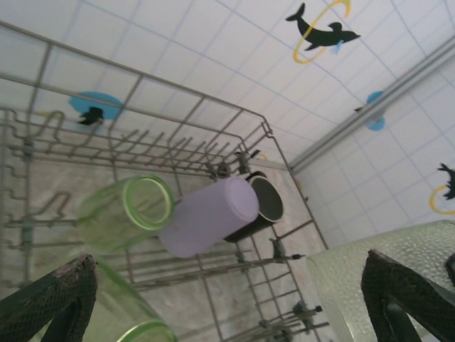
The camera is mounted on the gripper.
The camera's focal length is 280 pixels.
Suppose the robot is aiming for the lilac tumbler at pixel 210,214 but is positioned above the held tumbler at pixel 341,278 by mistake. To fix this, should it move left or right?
Left
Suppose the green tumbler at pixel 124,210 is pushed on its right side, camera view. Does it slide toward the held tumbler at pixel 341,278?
No
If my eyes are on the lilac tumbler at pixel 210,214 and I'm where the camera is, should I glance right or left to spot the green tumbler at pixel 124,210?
Left
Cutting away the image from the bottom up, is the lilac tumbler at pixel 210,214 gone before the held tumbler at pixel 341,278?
No
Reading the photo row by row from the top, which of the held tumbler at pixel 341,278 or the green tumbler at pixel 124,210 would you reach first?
The green tumbler
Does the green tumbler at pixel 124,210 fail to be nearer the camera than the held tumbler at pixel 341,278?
Yes
